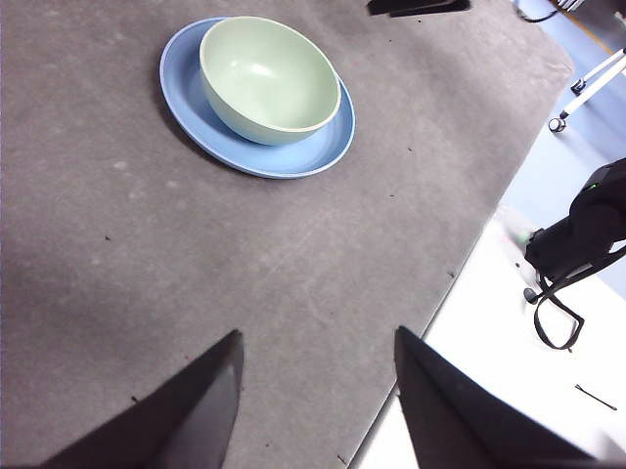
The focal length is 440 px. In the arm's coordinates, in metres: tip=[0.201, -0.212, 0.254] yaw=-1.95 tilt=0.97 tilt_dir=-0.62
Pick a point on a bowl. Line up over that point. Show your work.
Bowl: pixel (269, 77)
Going straight down, the gripper lands at: (210, 449)
Offset right in the image ~ 0.012 m
Offset up in the image ~ 0.369 m
Image right, in the arm's axes = (cos(yaw), sin(yaw)) = (cos(-1.95), sin(-1.95)) = (-0.370, -0.929)
Image up, in the arm's axes = (-sin(yaw), cos(yaw)) = (0.929, -0.370)
Move = offset right * image right + offset up * image up = 0.012 * (-0.370, -0.929) + 0.369 * (0.929, -0.370) = (0.338, -0.148) m
Target = tip + move = (0.201, -0.212) + (0.338, -0.148) = (0.539, -0.360) m
Length of the move = sqrt(0.338**2 + (-0.148)**2) = 0.369 m
Lined up before moving (within 0.02 m)? 0.369 >= 0.02, so no
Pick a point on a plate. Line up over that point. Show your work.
Plate: pixel (323, 147)
Going straight down, the gripper lands at: (210, 449)
Offset right in the image ~ 0.076 m
Offset up in the image ~ 0.290 m
Image right, in the arm's axes = (cos(yaw), sin(yaw)) = (cos(-1.95), sin(-1.95)) = (-0.370, -0.929)
Image up, in the arm's axes = (-sin(yaw), cos(yaw)) = (0.929, -0.370)
Move = offset right * image right + offset up * image up = 0.076 * (-0.370, -0.929) + 0.290 * (0.929, -0.370) = (0.241, -0.178) m
Target = tip + move = (0.201, -0.212) + (0.241, -0.178) = (0.442, -0.390) m
Length of the move = sqrt(0.241**2 + (-0.178)**2) = 0.300 m
Lined up before moving (within 0.02 m)? 0.300 >= 0.02, so no
